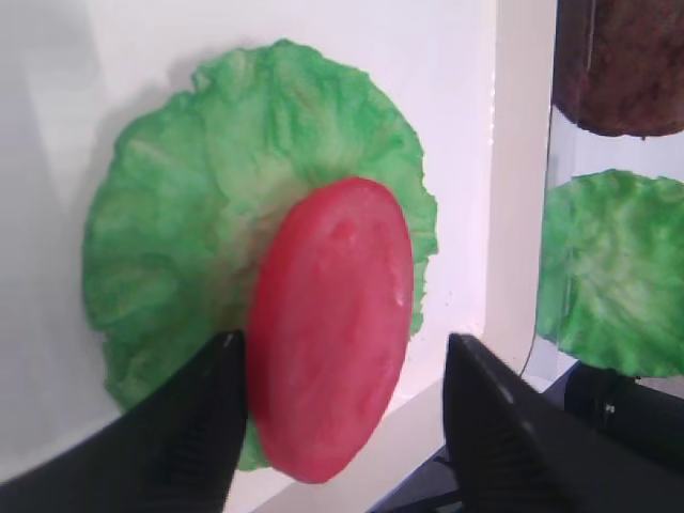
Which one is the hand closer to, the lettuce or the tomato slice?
It's the tomato slice.
